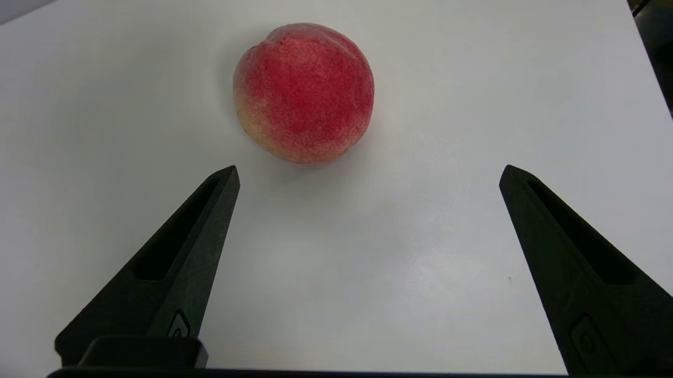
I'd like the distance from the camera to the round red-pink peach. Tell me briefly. Roughly 0.149 metres.
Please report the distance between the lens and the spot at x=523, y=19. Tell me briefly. That's 0.242 metres.
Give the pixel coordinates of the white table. x=420, y=263
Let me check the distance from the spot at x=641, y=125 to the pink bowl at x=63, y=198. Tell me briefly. I can't see the pink bowl here.
